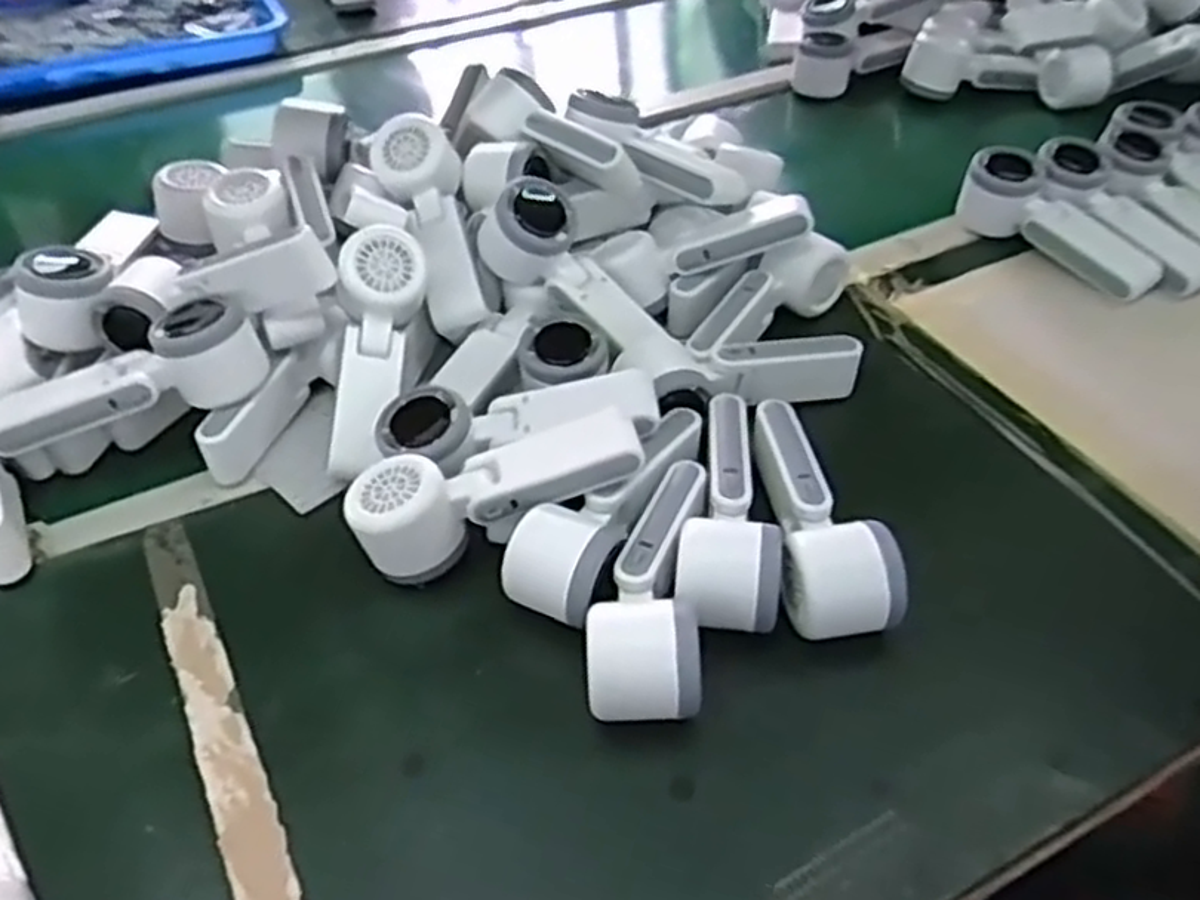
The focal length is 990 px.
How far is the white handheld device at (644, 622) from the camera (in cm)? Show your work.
Edges: (672, 465), (667, 721)
True size: about 14.1 cm
Apparent size = sqrt((672 - 667)^2 + (721 - 465)^2) = 256 px
Distance = focal length * true size / apparent size = 990 * 14.1 / 256 = 54.5 cm
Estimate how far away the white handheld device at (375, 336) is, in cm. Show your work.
Edges: (376, 223), (365, 470)
True size: about 16.1 cm
Apparent size = sqrt((376 - 365)^2 + (470 - 223)^2) = 247 px
Distance = focal length * true size / apparent size = 990 * 16.1 / 247 = 64.5 cm
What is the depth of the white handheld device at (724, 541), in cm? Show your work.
Edges: (738, 395), (726, 629)
True size: about 13.6 cm
Apparent size = sqrt((738 - 726)^2 + (629 - 395)^2) = 234 px
Distance = focal length * true size / apparent size = 990 * 13.6 / 234 = 57.5 cm
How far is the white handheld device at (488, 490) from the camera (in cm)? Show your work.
Edges: (360, 546), (620, 411)
True size: about 17.0 cm
Apparent size = sqrt((620 - 360)^2 + (546 - 411)^2) = 293 px
Distance = focal length * true size / apparent size = 990 * 17.0 / 293 = 57.4 cm
